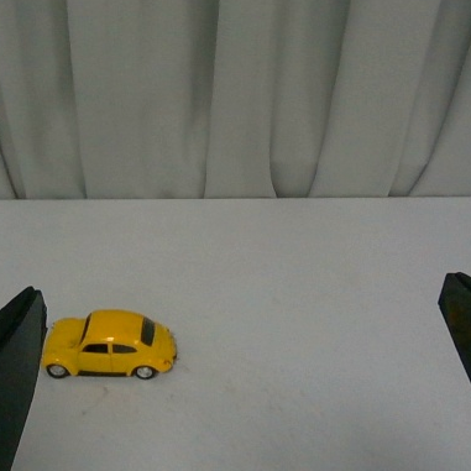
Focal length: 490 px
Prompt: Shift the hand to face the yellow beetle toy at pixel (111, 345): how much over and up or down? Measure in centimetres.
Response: left by 5.6 and down by 19.6

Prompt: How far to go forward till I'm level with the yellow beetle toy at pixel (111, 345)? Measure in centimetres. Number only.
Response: 15.8

